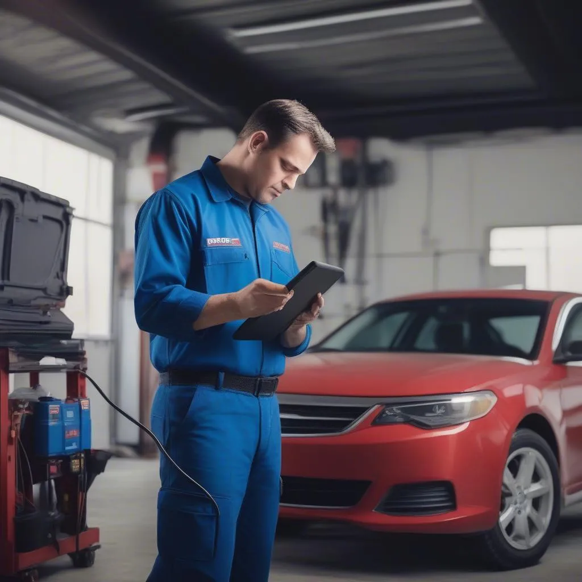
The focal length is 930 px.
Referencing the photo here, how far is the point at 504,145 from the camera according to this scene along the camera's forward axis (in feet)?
31.4

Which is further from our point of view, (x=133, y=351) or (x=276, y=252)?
(x=133, y=351)

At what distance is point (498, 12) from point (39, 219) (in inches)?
173

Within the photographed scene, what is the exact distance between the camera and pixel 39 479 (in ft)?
14.0

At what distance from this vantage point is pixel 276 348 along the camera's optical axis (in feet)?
7.58

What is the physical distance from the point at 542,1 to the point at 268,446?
5.82m

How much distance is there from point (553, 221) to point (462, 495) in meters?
6.01

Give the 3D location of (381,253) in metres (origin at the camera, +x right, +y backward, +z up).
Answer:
(0.96, -9.95, 0.40)

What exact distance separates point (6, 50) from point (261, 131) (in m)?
5.67

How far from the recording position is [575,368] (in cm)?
486

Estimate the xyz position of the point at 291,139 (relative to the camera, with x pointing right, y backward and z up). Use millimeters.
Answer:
(1, -2207, 358)

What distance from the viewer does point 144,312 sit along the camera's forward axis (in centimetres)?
206

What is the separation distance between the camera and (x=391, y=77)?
8859 millimetres

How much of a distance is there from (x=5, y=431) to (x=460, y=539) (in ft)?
7.81

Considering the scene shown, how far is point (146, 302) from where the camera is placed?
80.6 inches

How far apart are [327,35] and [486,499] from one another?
4.79 m

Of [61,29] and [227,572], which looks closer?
[227,572]

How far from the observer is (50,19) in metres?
6.79

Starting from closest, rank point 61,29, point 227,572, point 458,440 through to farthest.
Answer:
point 227,572 < point 458,440 < point 61,29

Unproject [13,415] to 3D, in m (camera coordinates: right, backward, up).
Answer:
(-1.19, -4.01, -0.54)

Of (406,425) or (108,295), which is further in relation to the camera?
(108,295)

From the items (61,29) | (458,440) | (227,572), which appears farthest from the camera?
(61,29)

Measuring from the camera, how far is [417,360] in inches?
182
